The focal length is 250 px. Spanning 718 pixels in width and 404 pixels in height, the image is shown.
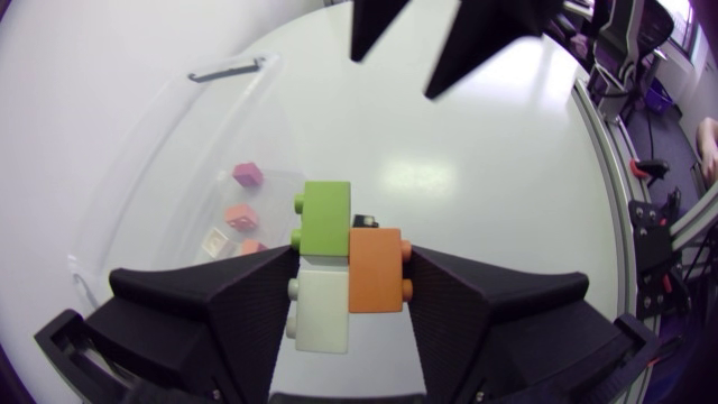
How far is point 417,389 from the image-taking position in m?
0.180

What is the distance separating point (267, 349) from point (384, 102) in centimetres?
39.1

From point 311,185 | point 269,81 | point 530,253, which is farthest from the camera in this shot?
point 530,253

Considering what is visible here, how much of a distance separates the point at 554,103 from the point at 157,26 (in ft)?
2.854

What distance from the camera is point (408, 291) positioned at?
3.39 inches

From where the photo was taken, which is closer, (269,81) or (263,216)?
(269,81)

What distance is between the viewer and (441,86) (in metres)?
0.119

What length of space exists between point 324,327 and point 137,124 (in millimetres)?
304

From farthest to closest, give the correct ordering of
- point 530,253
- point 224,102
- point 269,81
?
point 224,102, point 530,253, point 269,81

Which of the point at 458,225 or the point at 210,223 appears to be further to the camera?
the point at 458,225

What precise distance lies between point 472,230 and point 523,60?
43.6 centimetres

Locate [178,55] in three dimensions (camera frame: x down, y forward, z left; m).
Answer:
(-0.328, 0.487, 0.436)

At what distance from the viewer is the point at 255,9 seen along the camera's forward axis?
70.4cm

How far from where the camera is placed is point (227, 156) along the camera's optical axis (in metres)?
0.162

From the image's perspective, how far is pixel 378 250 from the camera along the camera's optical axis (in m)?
0.090

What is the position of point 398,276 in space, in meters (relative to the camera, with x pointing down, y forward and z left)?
(0.034, 0.086, -0.018)

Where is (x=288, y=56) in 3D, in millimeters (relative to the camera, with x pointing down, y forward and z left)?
(-316, 568, 149)

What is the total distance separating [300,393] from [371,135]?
1.136 ft

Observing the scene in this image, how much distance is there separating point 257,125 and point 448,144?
0.250 metres

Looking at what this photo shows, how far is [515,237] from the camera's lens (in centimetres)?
24.2

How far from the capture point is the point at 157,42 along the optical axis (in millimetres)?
411

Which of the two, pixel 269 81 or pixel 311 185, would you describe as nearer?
pixel 311 185

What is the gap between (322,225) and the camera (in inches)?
3.75
